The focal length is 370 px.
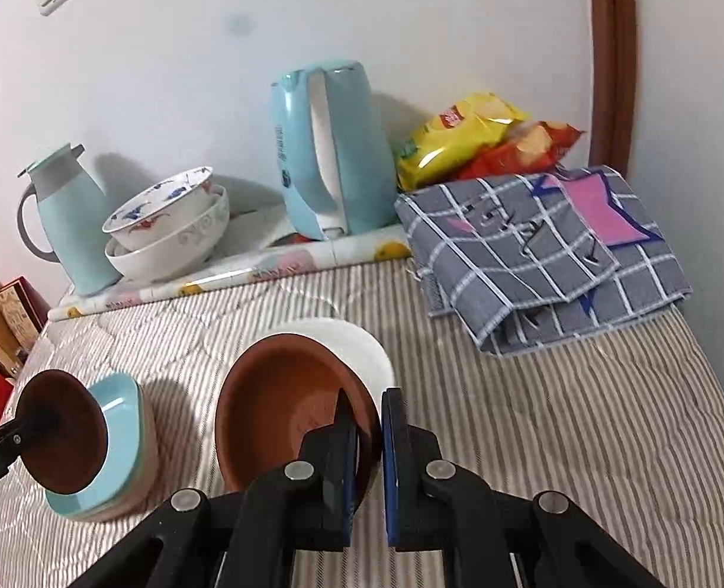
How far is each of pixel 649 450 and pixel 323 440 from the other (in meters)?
0.258

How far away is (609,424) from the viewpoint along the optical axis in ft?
0.710

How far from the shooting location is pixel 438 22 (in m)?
0.389

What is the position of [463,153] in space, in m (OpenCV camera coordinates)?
(0.121, -0.170, 0.404)

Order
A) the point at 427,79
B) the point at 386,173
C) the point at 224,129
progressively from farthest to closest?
the point at 224,129 → the point at 427,79 → the point at 386,173

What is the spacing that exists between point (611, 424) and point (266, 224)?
0.490 meters

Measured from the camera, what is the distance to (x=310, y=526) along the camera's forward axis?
61 millimetres

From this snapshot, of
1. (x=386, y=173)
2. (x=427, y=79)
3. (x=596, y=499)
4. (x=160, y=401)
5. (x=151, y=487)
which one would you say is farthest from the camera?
(x=427, y=79)

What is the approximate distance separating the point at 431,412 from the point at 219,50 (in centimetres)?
52.2

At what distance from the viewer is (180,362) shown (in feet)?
1.133

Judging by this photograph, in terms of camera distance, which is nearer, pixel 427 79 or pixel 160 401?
pixel 160 401

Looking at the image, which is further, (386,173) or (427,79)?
(427,79)

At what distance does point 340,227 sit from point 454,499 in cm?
36.5

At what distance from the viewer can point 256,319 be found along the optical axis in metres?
0.372

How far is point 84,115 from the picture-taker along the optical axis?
42.5cm

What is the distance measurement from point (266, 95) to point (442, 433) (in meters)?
0.479

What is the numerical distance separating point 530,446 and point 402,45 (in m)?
0.491

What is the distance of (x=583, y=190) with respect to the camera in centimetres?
31.8

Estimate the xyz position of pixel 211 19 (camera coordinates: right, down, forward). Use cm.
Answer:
(-21.1, -38.4, 36.8)

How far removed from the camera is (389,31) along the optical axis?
0.399 metres

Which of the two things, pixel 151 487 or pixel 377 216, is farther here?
pixel 377 216

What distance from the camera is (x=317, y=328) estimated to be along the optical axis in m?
0.267

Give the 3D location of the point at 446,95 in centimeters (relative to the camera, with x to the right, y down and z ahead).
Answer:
(11.9, -28.6, 45.9)
